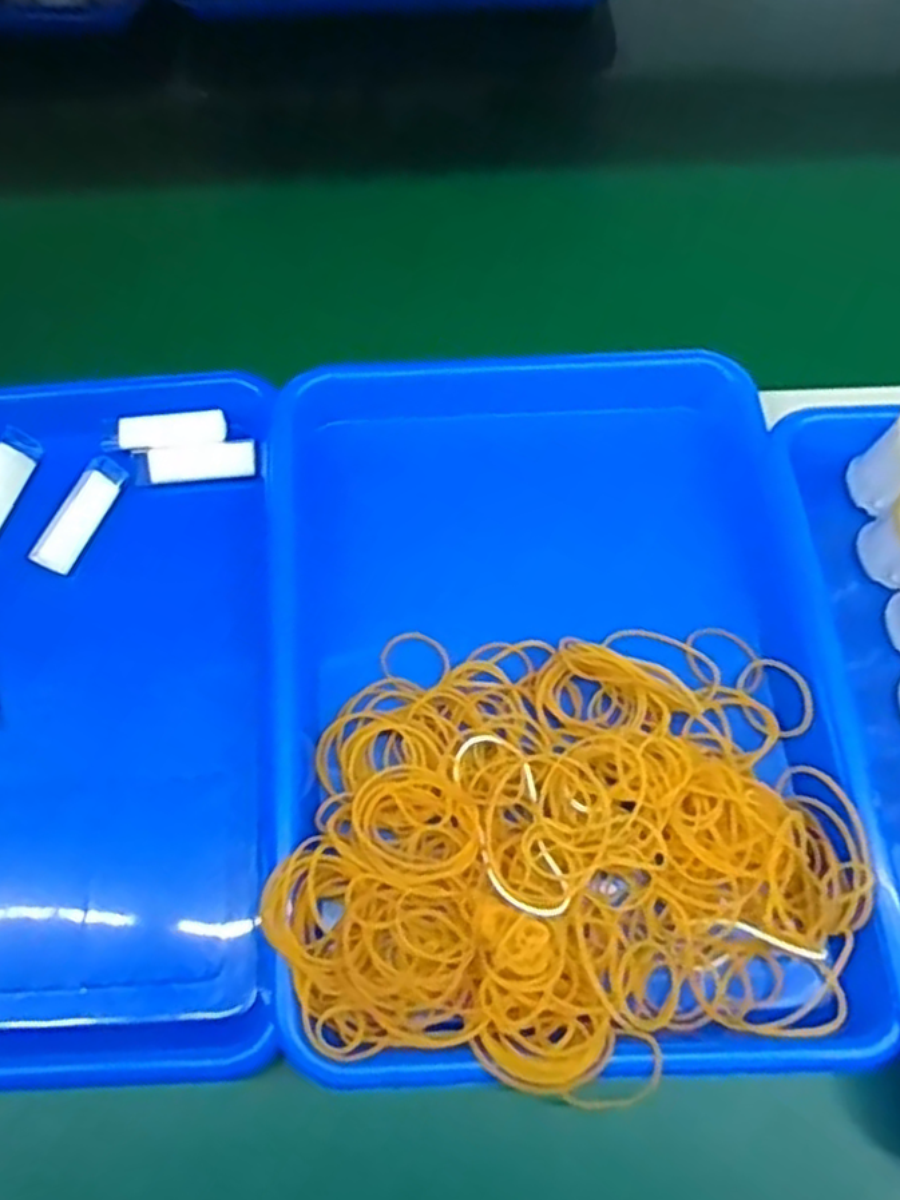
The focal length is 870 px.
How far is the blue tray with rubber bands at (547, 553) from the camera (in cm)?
39.6
